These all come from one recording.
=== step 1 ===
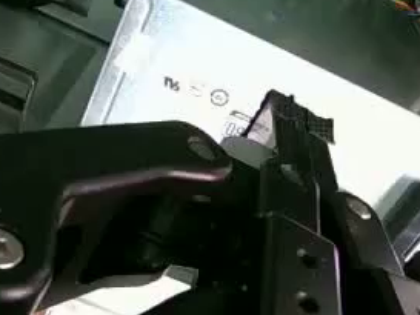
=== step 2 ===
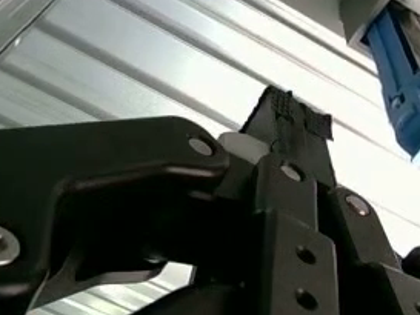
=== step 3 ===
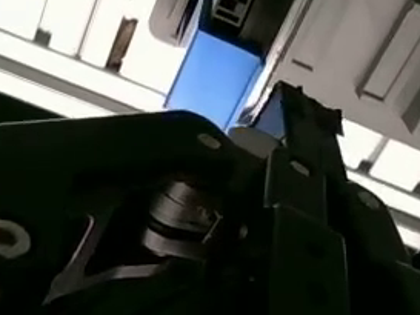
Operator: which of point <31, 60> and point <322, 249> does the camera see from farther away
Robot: point <31, 60>
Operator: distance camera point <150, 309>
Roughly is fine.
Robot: 8 centimetres
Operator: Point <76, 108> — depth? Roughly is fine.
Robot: 35 centimetres
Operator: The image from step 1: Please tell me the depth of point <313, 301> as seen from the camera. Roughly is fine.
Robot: 8 centimetres
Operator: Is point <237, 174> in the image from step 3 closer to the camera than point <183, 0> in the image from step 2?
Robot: yep
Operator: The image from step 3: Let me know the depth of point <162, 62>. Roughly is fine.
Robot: 34 centimetres
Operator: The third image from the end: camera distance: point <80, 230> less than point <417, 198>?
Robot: yep
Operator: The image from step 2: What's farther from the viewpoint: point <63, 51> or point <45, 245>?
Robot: point <63, 51>
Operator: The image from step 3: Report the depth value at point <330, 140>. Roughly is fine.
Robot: 14 centimetres
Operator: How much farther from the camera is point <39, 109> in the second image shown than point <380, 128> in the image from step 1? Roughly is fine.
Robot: 20 centimetres
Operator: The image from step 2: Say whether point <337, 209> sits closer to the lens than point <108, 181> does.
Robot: nope
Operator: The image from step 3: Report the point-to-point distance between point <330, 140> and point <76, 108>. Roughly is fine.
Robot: 24 centimetres
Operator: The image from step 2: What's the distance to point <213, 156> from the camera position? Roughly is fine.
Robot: 11 centimetres
